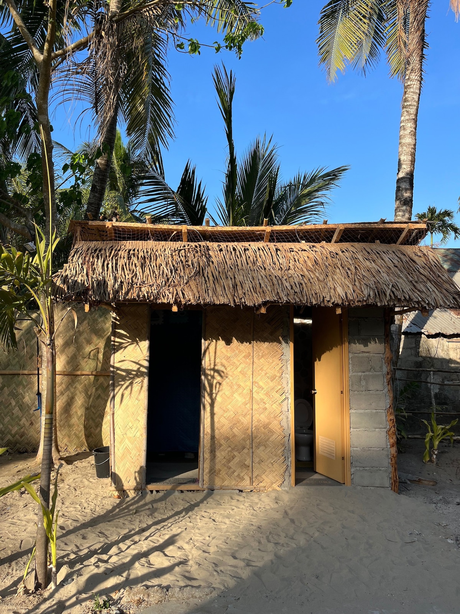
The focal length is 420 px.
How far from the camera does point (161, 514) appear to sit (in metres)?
3.93

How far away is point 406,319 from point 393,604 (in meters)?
5.05

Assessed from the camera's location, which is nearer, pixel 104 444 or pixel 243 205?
pixel 104 444

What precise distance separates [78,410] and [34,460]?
2.53 ft

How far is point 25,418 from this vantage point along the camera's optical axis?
5805 mm

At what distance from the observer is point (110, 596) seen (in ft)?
8.53

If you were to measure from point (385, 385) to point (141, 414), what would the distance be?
2616mm

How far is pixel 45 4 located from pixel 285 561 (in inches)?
215

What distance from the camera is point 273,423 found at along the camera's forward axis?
4492mm

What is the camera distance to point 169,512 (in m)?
3.96

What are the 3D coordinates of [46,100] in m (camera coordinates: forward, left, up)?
(3.49, 1.51, 1.70)

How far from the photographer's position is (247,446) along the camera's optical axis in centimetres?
446

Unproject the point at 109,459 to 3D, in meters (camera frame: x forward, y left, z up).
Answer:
(4.74, 1.36, -1.70)

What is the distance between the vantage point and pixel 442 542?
3.43m

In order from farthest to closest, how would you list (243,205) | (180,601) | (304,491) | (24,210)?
(243,205) → (24,210) → (304,491) → (180,601)

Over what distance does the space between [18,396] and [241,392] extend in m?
3.33

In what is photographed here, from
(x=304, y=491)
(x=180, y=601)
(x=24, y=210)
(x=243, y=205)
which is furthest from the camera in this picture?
(x=243, y=205)

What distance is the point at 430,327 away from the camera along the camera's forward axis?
6480 millimetres

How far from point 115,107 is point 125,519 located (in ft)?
15.6

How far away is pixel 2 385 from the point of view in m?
5.86

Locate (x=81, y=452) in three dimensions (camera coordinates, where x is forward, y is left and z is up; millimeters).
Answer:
(5645, 1983, -1937)

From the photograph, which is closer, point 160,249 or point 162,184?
point 160,249
